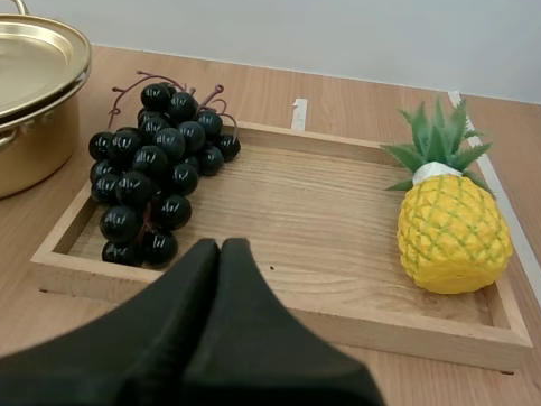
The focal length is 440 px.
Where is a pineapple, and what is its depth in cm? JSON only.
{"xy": [454, 237], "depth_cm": 22.0}
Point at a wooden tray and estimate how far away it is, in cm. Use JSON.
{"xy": [307, 197], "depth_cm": 30.8}
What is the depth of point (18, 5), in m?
0.366
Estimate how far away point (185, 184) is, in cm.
26.2
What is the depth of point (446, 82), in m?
0.471
